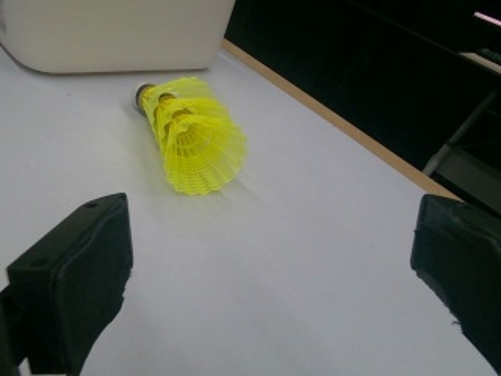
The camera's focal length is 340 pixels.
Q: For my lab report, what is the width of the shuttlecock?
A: about 55 millimeters
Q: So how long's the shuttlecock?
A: about 96 millimeters
